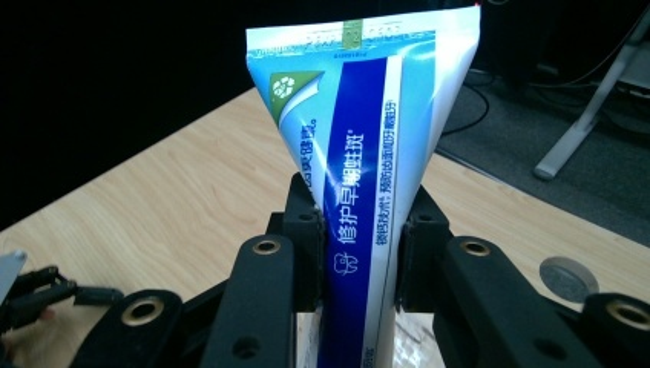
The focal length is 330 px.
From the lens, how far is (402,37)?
80 millimetres

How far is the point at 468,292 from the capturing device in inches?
2.42

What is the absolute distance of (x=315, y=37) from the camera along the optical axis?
0.278ft

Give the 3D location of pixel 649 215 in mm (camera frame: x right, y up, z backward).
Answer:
(1090, -106, -1113)

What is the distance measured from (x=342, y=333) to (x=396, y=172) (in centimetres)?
4.3

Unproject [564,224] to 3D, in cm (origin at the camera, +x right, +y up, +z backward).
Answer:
(26.5, -4.5, -36.5)

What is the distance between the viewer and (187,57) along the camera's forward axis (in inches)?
31.27

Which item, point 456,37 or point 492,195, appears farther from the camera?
point 492,195

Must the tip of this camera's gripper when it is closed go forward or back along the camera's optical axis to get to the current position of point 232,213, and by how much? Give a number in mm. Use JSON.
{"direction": "forward", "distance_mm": 302}

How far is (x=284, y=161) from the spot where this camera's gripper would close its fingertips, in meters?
0.368

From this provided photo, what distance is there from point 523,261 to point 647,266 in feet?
0.376

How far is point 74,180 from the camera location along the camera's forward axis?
2.229 ft

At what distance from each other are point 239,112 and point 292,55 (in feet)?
1.670

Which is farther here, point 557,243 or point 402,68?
point 557,243

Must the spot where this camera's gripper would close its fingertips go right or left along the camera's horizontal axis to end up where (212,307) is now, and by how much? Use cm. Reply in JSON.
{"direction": "left", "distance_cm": 3.2}

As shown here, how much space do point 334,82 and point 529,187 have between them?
54.48 inches

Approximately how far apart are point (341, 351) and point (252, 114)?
0.518 meters

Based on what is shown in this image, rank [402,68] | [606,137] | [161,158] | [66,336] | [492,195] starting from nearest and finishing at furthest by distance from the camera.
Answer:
1. [402,68]
2. [66,336]
3. [492,195]
4. [161,158]
5. [606,137]

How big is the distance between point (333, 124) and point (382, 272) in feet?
0.124

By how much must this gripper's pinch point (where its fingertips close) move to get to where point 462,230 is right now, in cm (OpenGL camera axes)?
(14.4, -4.6, -25.8)

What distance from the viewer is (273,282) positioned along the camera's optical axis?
0.062m

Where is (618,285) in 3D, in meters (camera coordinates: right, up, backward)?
(0.279, -0.097, -0.314)

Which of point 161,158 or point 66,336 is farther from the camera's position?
point 161,158

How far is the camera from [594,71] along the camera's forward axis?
4.920ft

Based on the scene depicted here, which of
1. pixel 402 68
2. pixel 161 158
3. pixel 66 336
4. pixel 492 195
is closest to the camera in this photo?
pixel 402 68

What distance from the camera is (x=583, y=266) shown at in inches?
13.04

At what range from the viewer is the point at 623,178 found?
1.230 metres
